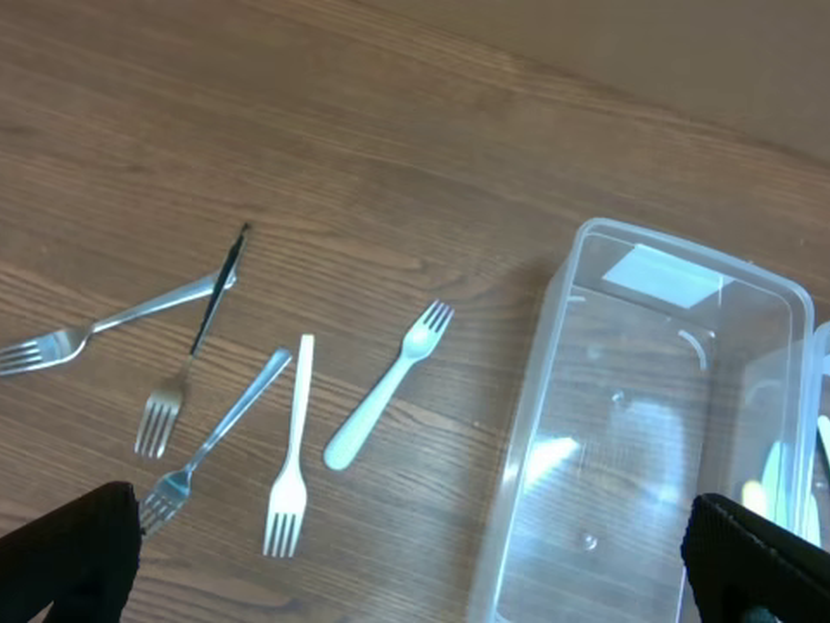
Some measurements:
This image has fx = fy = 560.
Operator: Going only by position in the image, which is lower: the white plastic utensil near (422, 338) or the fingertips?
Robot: The fingertips are lower in the image.
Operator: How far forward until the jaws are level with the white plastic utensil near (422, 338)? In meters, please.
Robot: That'd be 0.342 meters.
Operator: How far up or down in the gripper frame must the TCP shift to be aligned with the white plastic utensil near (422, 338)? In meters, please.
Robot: The gripper should go 0.153 meters down.
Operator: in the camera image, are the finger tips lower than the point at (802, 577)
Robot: No.
